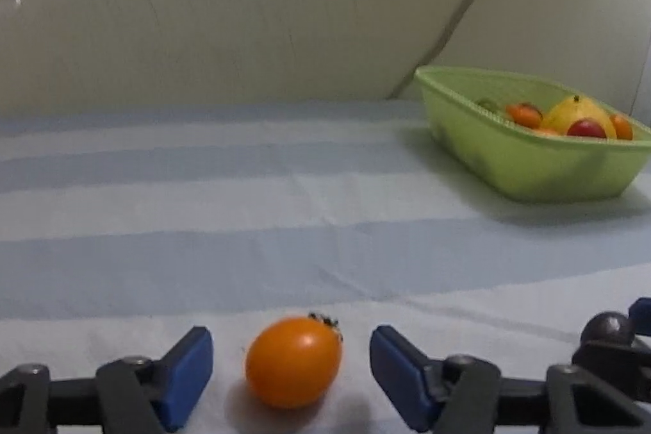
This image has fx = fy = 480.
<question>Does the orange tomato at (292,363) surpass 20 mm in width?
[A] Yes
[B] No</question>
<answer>[A]</answer>
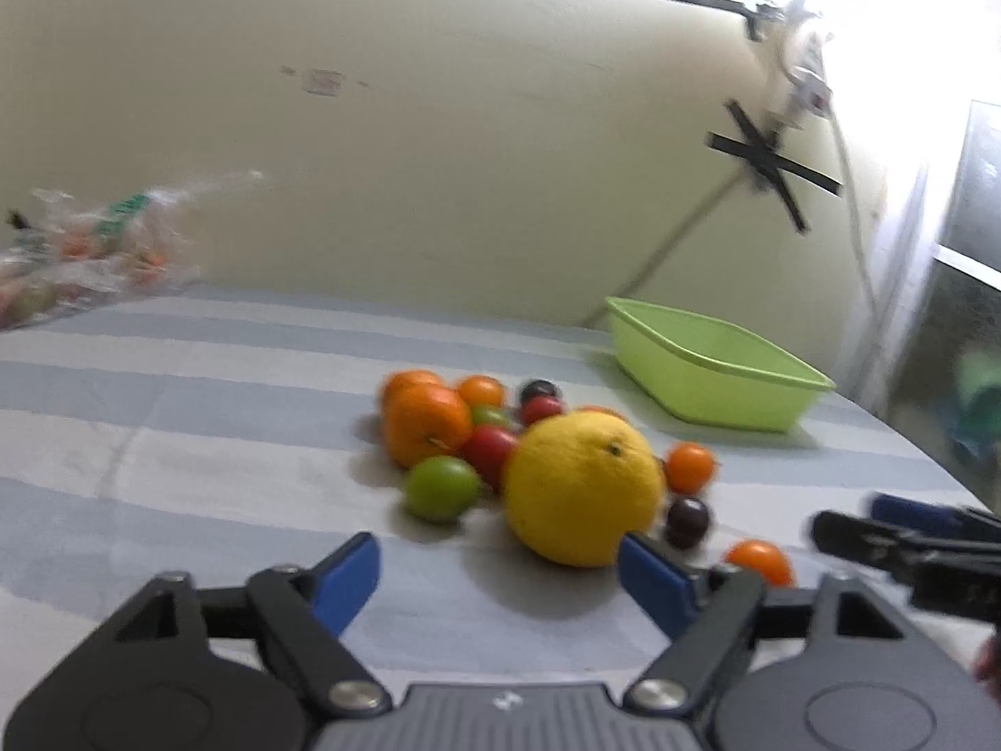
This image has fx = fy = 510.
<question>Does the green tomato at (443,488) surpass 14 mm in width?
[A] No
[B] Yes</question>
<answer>[B]</answer>
